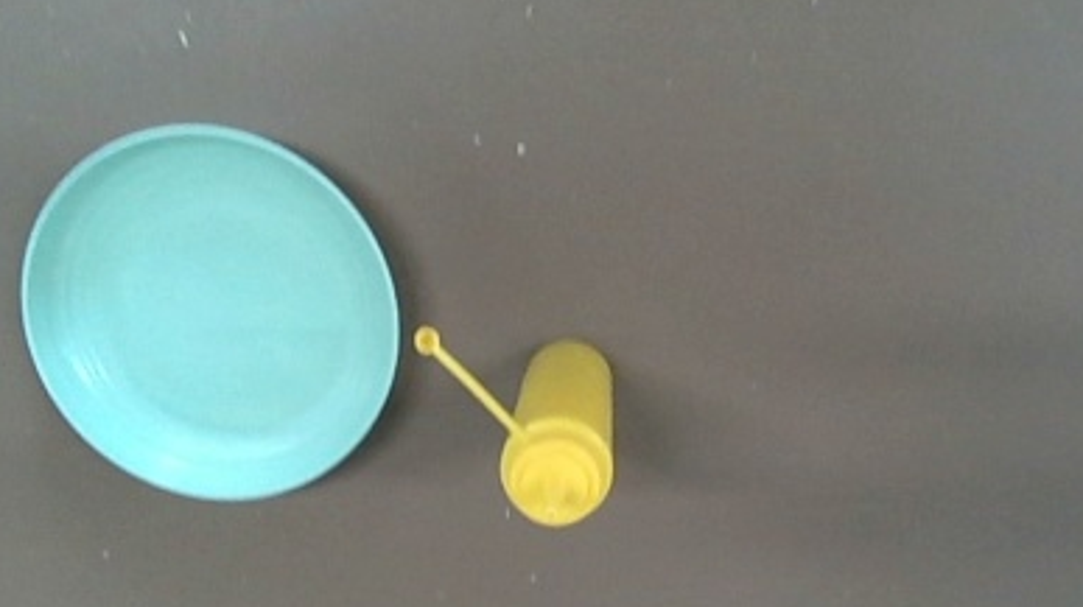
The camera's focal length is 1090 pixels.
<question>For a 0.3 meters opening, is the mint-green plate located at (211, 311) narrow enough?</question>
<answer>yes</answer>
<question>Measure how far the mint-green plate located at (211, 311) and the yellow bottle located at (558, 432) are from each other.</question>
<answer>0.240 meters</answer>
<question>farther from camera: the yellow bottle located at (558, 432) or the mint-green plate located at (211, 311)?</question>
<answer>the mint-green plate</answer>
